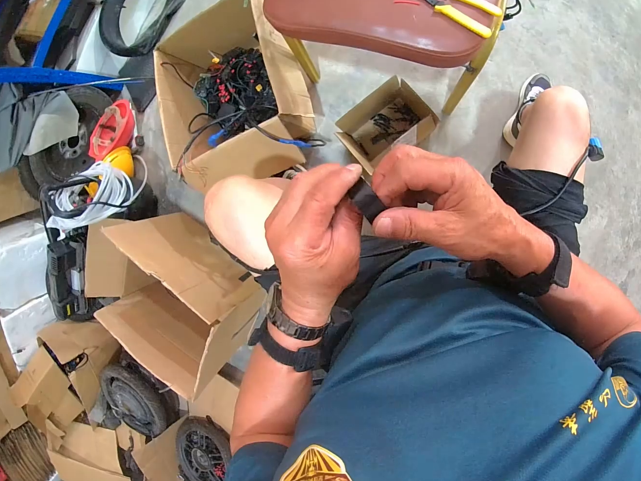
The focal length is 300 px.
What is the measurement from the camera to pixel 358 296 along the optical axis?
0.409 metres

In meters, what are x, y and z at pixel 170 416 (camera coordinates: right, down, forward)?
(-0.730, 0.762, 1.060)

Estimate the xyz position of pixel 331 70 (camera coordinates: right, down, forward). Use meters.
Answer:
(0.012, -0.512, 0.798)

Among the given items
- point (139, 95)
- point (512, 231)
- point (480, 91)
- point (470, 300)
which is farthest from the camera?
point (139, 95)

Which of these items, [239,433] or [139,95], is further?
[139,95]

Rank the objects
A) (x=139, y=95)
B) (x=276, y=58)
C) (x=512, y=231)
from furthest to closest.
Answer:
(x=139, y=95) → (x=276, y=58) → (x=512, y=231)

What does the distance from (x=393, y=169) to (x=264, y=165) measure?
1.686ft

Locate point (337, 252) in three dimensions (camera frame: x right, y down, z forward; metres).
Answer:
(0.013, 0.010, 0.232)

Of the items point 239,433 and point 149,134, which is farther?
point 149,134

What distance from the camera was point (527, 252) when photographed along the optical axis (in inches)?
8.14

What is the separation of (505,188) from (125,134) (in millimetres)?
1222

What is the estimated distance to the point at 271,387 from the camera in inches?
11.39

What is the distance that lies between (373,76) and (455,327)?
0.778 m

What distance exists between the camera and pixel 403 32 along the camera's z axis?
1.140ft

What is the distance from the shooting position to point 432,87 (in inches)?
28.67

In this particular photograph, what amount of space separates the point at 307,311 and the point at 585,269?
28.0 centimetres

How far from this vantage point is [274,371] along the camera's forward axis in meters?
0.289

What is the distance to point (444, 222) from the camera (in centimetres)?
20.8

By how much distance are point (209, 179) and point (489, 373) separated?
70.1cm

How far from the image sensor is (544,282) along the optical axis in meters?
0.214

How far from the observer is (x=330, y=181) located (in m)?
0.215

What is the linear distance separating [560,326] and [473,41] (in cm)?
40.2

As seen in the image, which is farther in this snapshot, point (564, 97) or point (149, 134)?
point (149, 134)
